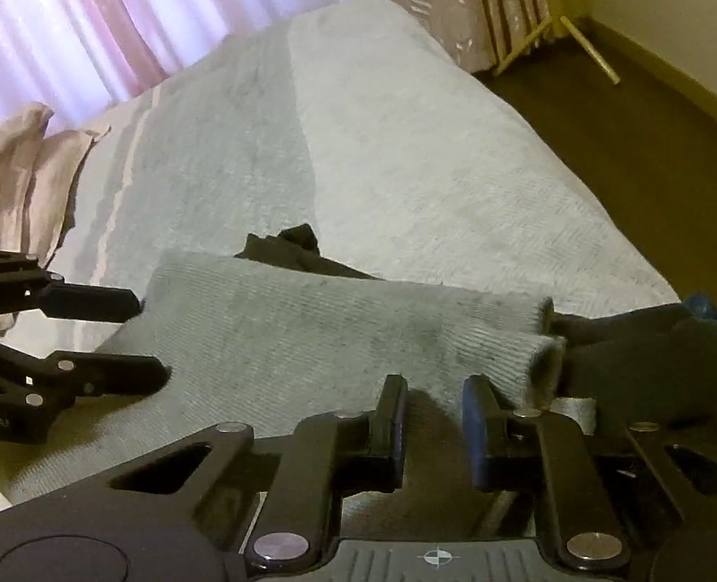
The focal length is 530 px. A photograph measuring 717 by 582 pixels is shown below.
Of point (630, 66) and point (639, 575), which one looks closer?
point (639, 575)

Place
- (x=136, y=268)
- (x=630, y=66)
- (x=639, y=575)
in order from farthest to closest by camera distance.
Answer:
(x=630, y=66), (x=136, y=268), (x=639, y=575)

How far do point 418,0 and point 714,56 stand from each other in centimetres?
101.1

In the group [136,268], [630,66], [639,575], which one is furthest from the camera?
[630,66]

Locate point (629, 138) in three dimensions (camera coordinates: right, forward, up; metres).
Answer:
(0.818, 1.410, 0.466)

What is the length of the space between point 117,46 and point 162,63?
0.577ft

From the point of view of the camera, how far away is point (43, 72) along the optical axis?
144.3 cm

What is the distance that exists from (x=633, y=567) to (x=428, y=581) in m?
0.03

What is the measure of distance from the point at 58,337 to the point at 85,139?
567mm

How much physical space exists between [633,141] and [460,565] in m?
1.64

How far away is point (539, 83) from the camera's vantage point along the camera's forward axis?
175.0cm

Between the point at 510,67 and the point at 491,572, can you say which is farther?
the point at 510,67

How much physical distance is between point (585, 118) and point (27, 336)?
1.62 meters

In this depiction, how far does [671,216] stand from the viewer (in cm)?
118.4

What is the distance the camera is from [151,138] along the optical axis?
2.915 ft

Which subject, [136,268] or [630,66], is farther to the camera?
[630,66]

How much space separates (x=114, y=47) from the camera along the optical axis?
147.6 centimetres

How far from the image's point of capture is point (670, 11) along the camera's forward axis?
1232 mm

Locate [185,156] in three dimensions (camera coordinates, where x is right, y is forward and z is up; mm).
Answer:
(-272, 771, 203)

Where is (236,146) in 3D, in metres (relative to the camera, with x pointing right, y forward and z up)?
(-0.178, 0.721, 0.202)

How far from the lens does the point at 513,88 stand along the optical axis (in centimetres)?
178.7

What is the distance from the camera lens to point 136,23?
4.794ft

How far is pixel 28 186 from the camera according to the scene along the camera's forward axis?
0.79 metres
